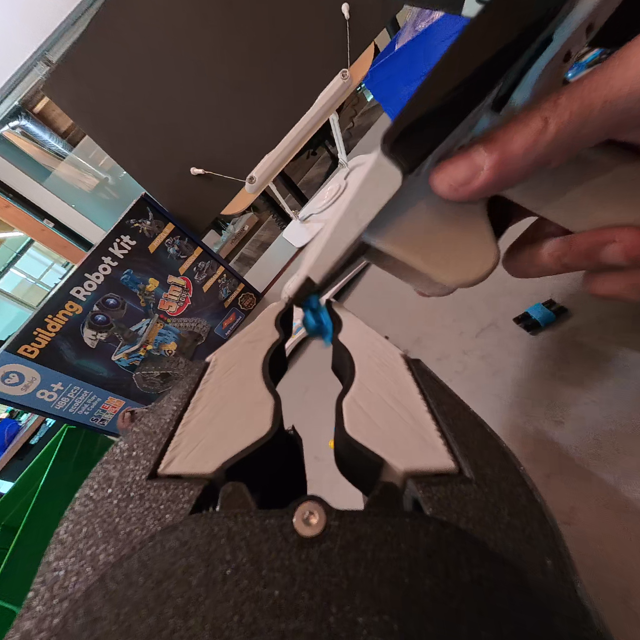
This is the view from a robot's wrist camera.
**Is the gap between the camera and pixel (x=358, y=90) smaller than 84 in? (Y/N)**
N

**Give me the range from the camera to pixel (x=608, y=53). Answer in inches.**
9.6 in

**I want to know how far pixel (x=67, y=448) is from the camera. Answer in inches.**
15.6 in

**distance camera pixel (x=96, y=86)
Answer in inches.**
16.3 in

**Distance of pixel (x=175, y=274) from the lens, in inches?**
16.7 in

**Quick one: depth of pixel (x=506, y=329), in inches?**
7.6 in

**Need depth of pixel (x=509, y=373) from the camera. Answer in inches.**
6.9 in

